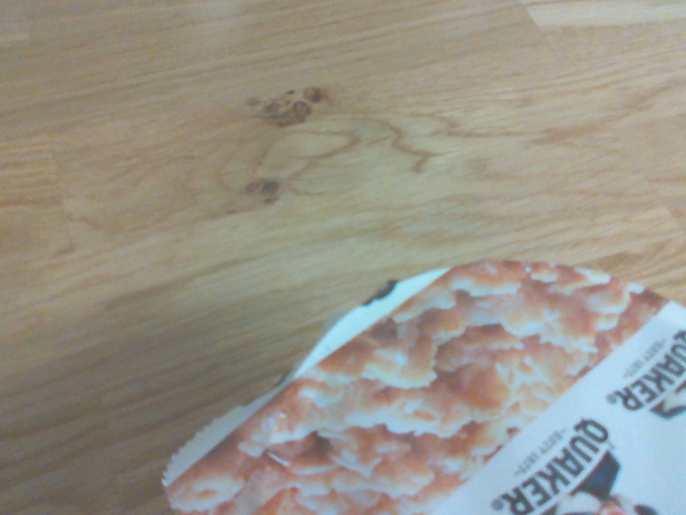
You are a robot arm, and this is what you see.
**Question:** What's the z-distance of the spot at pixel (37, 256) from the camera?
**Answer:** 23.3 cm

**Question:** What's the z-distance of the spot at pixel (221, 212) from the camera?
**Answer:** 25.0 cm

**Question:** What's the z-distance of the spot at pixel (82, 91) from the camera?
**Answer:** 27.4 cm

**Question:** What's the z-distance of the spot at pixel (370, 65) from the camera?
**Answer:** 29.8 cm

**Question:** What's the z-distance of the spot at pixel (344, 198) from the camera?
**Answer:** 25.9 cm

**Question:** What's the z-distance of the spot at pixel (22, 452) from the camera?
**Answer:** 20.0 cm

